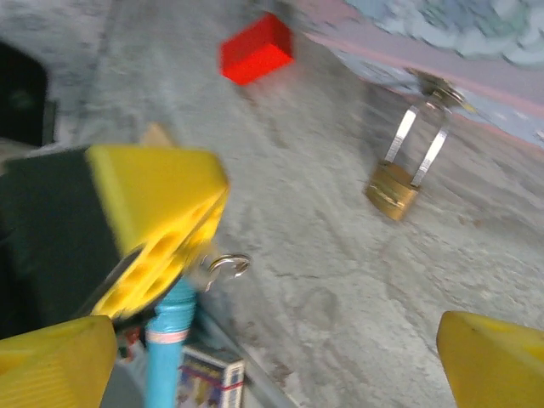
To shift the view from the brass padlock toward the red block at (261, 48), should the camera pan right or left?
left
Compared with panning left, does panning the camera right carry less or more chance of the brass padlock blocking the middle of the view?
more
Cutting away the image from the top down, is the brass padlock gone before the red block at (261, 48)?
no
